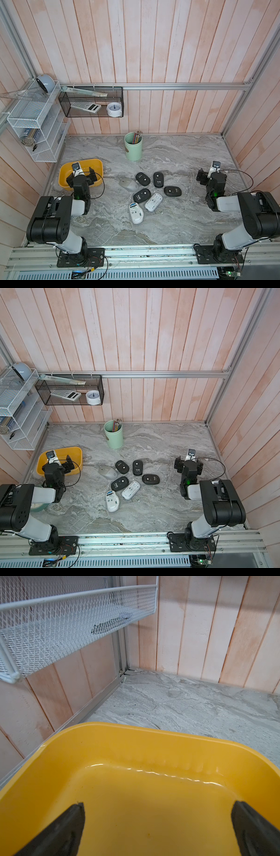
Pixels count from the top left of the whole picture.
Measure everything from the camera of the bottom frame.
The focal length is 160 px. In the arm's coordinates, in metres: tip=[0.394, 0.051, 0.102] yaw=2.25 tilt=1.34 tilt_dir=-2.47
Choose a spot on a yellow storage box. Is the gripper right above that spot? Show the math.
Yellow storage box: pixel (180, 743)
Where the gripper would land: (155, 849)
Offset right in the image ≈ 0.028 m
Offset up in the image ≈ 0.084 m
Image right, in the arm's axes = (cos(yaw), sin(yaw)) = (cos(2.25), sin(2.25)) = (-0.628, 0.778)
Image up, in the arm's axes = (-sin(yaw), cos(yaw)) = (-0.778, -0.628)
Move = offset right × image right + offset up × image up = 0.028 × (-0.628, 0.778) + 0.084 × (-0.778, -0.628) = (-0.083, -0.031) m
Target = tip + move = (0.394, 0.051) + (-0.083, -0.031) = (0.311, 0.020) m
Length of the move = √((-0.083)² + (-0.031)²) = 0.089 m
Lined up (within 0.02 m)? 0.089 ≥ 0.02, so no
